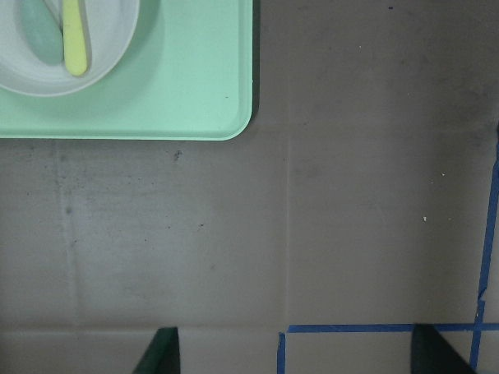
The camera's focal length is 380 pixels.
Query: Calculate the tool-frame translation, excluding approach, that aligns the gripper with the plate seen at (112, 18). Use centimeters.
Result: left: 16.8 centimeters and up: 21.5 centimeters
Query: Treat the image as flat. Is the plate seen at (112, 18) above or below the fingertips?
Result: above
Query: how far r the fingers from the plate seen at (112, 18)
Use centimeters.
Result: ~36.7 centimeters
